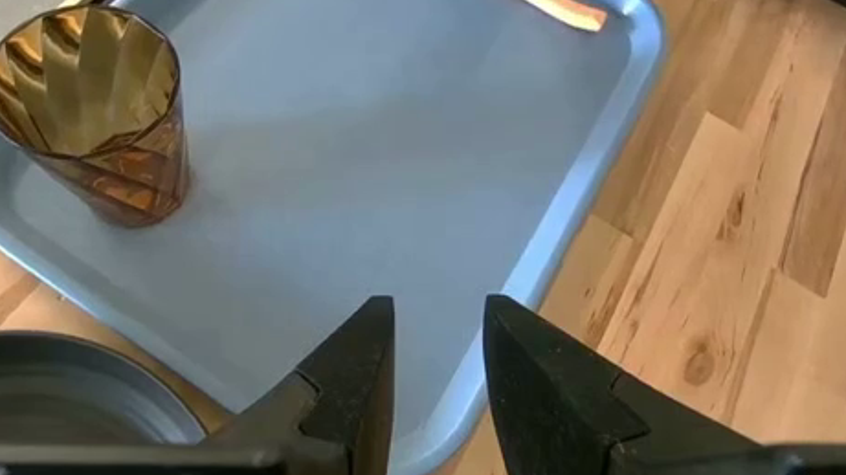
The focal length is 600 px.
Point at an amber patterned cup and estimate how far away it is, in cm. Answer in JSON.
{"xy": [79, 90], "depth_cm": 32.4}
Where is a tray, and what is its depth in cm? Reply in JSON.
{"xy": [413, 116], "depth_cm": 43.8}
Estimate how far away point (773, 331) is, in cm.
41.3
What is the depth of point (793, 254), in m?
0.441
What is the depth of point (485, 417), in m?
0.361
